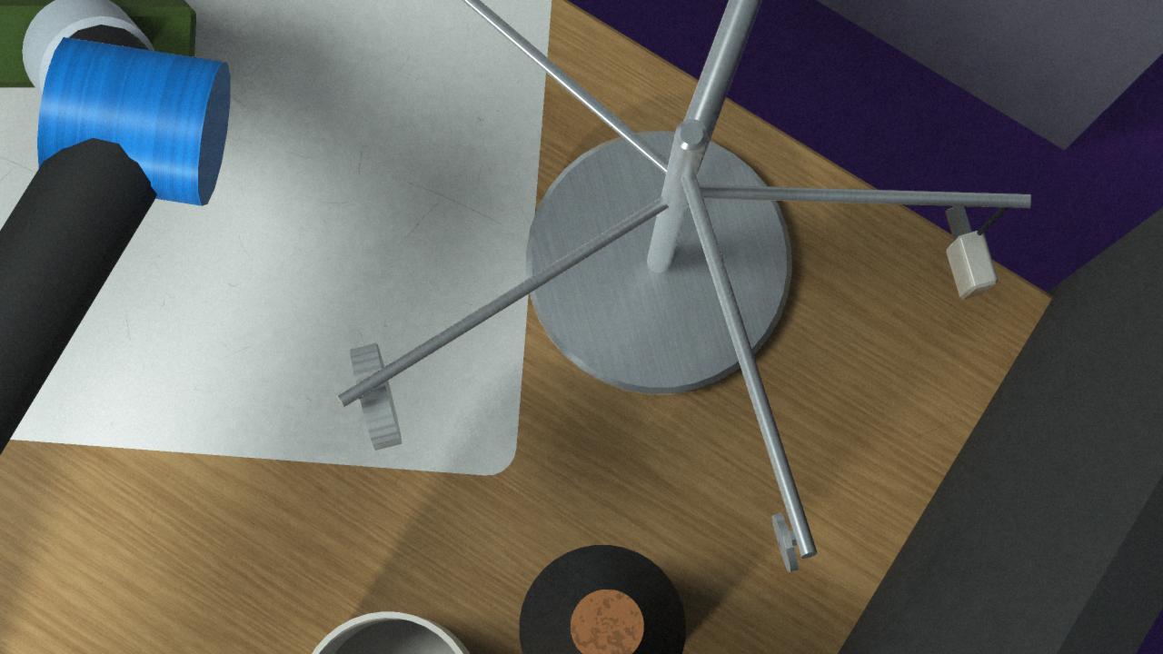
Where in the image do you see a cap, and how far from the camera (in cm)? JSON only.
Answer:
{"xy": [376, 399], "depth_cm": 110.1}

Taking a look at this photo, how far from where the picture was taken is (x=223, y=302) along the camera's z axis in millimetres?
1330

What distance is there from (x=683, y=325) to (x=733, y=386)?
44 mm

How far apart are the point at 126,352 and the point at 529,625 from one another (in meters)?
0.329

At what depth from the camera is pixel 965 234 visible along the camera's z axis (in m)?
1.193

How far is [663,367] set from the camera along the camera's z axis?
131.3 centimetres

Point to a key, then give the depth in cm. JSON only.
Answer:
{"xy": [785, 542], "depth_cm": 104.1}

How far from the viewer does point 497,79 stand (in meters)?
1.347

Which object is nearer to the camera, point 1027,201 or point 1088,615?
point 1088,615

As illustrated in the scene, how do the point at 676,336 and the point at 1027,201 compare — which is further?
the point at 676,336

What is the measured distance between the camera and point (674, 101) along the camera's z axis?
134.6cm

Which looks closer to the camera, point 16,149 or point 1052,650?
point 1052,650

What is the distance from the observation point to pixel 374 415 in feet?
3.614

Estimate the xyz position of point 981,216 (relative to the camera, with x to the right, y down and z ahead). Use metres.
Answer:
(0.351, -0.097, 2.168)

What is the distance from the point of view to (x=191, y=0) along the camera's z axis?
1351mm

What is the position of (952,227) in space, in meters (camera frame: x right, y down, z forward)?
(0.183, -0.049, 1.221)

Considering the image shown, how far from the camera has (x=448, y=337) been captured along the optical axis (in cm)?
109.5

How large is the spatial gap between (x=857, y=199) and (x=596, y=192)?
0.244 meters

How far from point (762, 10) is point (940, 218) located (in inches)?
9.53
